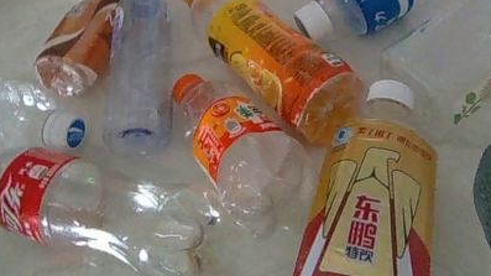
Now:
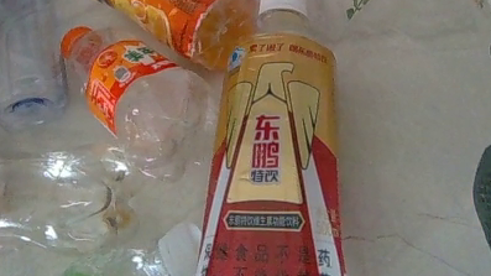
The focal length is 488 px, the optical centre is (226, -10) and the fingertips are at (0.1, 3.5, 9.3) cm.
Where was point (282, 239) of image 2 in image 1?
out of view
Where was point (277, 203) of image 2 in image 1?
out of view
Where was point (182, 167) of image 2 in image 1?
[272, 228]
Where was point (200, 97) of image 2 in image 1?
[301, 165]
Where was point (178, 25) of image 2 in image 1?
[292, 93]
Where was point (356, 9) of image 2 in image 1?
[464, 115]
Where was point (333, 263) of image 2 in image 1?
out of view
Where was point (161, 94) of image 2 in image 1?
[266, 153]
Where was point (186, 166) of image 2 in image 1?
[275, 228]
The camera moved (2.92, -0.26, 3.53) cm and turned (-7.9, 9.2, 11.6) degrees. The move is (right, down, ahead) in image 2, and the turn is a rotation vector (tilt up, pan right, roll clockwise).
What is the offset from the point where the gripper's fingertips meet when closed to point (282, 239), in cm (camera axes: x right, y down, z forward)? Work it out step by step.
In image 1: out of view, so can't triangulate
Depth ≈ 20.7 cm
Right of the camera = (x − centre x) × depth ÷ focal length = (282 − 226) × 20.7 ÷ 488 = 2.4 cm
Down from the camera = (y − centre y) × depth ÷ focal length = (239 − (-10)) × 20.7 ÷ 488 = 10.6 cm
From the fingertips = (right, down, depth) − fingertips = (2.4, 10.6, 20.7) − (0.1, 3.5, 9.3) = (2.3, 7.1, 11.4) cm
Is that point where the fingertips would close? no
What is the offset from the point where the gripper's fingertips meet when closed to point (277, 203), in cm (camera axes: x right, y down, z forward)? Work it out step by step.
In image 1: out of view, so can't triangulate
Depth ≈ 21.6 cm
Right of the camera = (x − centre x) × depth ÷ focal length = (277 − 226) × 21.6 ÷ 488 = 2.3 cm
Down from the camera = (y − centre y) × depth ÷ focal length = (203 − (-10)) × 21.6 ÷ 488 = 9.4 cm
From the fingertips = (right, down, depth) − fingertips = (2.3, 9.4, 21.6) − (0.1, 3.5, 9.3) = (2.2, 5.9, 12.3) cm
Is that point where the fingertips would close? no
